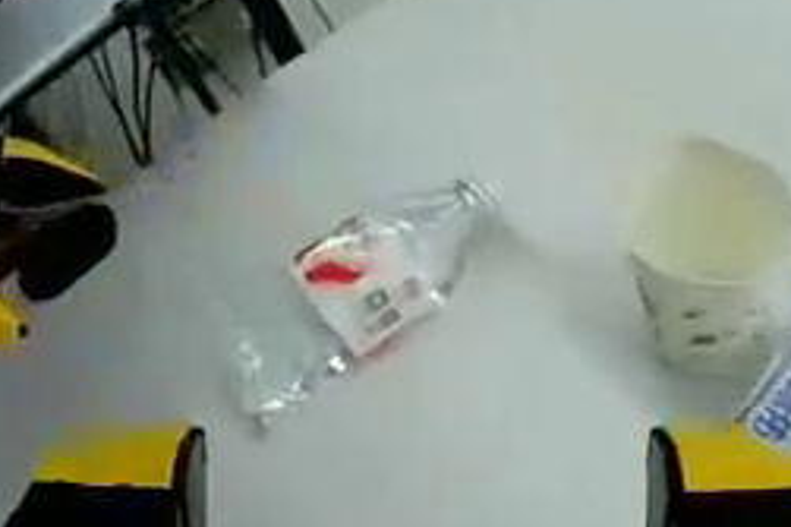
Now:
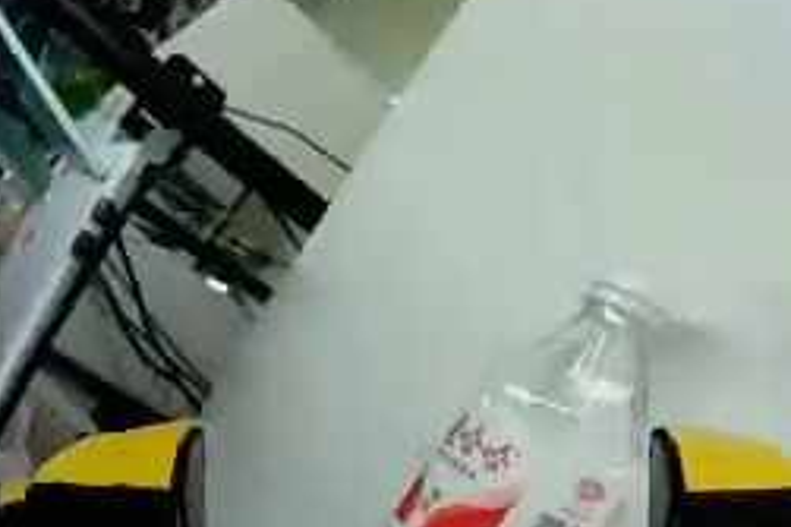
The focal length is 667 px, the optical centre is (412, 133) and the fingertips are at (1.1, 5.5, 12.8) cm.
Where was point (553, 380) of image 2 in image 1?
[415, 222]
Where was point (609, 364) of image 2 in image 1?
[453, 226]
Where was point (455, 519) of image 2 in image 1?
[330, 268]
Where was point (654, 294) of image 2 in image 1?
[501, 199]
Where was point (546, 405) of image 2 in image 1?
[407, 233]
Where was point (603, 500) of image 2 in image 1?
[417, 300]
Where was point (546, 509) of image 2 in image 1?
[382, 286]
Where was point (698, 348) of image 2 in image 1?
[510, 244]
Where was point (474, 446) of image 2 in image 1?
[357, 232]
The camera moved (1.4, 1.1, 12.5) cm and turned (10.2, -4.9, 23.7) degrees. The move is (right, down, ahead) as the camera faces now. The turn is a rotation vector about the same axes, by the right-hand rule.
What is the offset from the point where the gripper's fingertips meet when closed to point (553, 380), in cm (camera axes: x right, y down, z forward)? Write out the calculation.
Match in image 1: (415, 222)
Lens distortion: too large to triangulate
Depth by eye ≈ 19.1 cm
Right of the camera ≈ 4.3 cm
Down from the camera ≈ 7.5 cm
From the fingertips = (right, down, depth) - fingertips = (4.3, 7.5, 19.1) - (1.1, 5.5, 12.8) = (3.2, 2.0, 6.3) cm
Between the fingers? no
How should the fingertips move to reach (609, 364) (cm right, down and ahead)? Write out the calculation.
Match in image 1: (453, 226)
Lens distortion: too large to triangulate
Depth by eye ≈ 18.8 cm
Right of the camera ≈ 6.0 cm
Down from the camera ≈ 7.0 cm
From the fingertips = (right, down, depth) - fingertips = (6.0, 7.0, 18.8) - (1.1, 5.5, 12.8) = (4.9, 1.5, 6.0) cm
Between the fingers? no
